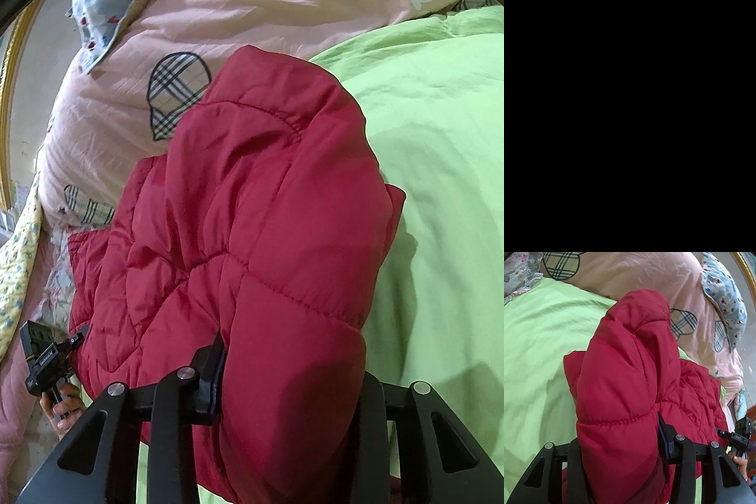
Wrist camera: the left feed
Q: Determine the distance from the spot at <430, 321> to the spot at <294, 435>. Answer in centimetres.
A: 10.6 cm
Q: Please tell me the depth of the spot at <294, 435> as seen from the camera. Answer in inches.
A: 2.2 in
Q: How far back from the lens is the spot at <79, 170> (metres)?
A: 0.444 m
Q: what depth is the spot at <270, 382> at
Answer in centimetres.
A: 6.6 cm
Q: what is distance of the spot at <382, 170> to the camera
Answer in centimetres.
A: 16.7 cm
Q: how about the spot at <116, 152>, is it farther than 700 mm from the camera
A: no
